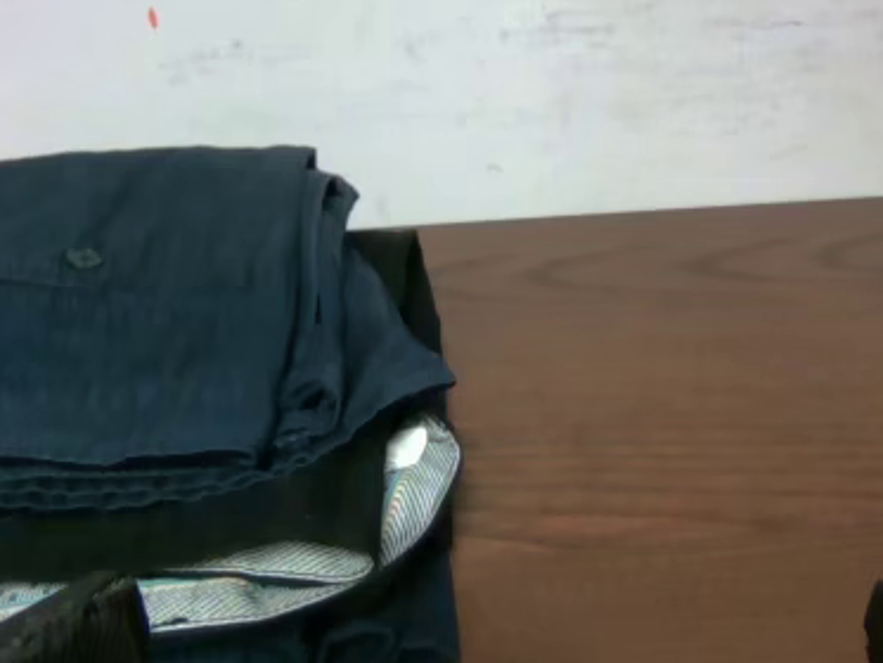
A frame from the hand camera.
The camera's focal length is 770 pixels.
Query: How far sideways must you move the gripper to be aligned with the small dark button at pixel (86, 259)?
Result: left by 0.178 meters
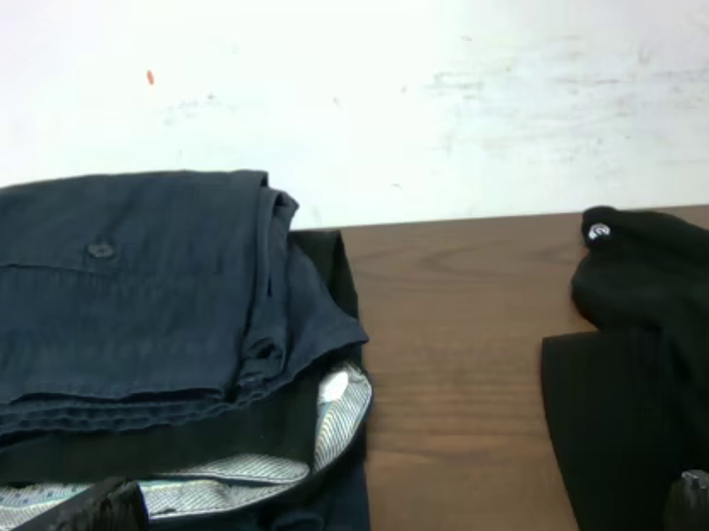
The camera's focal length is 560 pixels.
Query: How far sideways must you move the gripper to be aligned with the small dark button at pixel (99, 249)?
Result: left by 0.180 meters
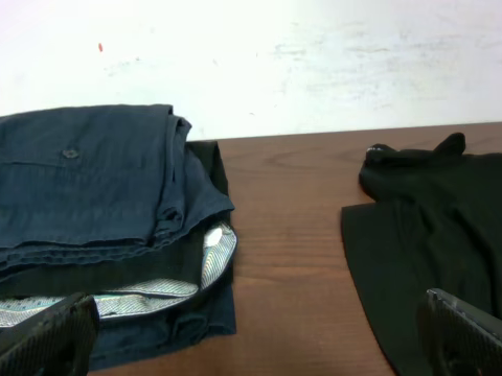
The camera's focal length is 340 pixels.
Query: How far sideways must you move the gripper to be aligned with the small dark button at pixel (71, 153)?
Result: left by 0.178 meters
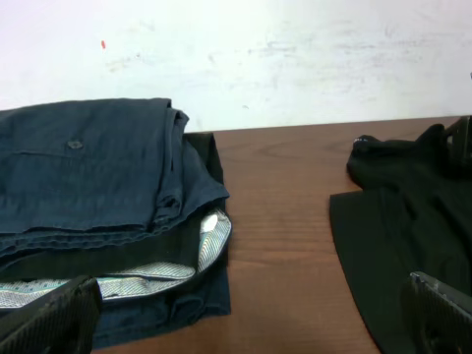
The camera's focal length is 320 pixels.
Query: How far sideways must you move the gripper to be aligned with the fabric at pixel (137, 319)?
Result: left by 0.093 meters
